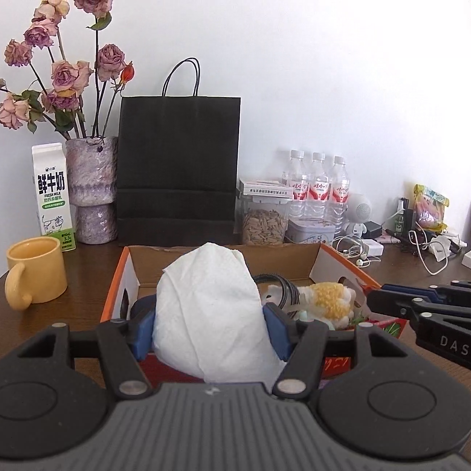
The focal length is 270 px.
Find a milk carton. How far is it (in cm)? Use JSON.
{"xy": [52, 195], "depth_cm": 47.9}
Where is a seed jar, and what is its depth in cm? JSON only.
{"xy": [264, 224], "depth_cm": 58.2}
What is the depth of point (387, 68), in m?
0.569
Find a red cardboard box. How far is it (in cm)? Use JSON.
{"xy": [113, 290], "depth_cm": 27.3}
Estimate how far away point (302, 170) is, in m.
0.643
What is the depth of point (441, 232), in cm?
70.3
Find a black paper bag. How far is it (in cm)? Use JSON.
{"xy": [179, 170], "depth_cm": 54.1}
